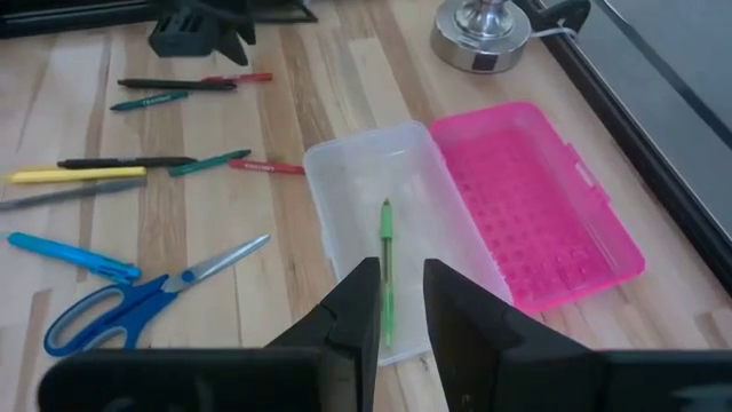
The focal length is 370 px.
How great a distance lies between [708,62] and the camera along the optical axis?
1817mm

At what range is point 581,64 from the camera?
0.48 m

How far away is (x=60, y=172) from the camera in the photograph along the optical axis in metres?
0.38

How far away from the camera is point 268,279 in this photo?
344 millimetres

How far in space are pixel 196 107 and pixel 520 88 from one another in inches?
15.95

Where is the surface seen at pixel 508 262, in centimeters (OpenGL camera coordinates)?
(13.5, -5.0, -35.5)

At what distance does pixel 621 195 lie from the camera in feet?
1.31

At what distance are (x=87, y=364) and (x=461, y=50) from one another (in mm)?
504

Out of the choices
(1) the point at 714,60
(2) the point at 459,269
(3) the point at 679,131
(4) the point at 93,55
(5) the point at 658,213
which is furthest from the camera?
(1) the point at 714,60

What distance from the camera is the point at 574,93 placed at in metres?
0.47

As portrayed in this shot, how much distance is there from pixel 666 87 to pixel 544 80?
1756 mm

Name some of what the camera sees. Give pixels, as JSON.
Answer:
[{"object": "green pen", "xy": [387, 270]}]

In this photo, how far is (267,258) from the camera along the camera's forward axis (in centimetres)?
35.4

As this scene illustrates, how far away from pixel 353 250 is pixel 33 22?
533mm

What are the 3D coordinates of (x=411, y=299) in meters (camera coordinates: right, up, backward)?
(0.039, -0.080, -0.334)

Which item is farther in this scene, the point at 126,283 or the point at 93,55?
the point at 93,55

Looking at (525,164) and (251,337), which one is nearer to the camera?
(251,337)

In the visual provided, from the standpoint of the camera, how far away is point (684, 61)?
181.9 centimetres
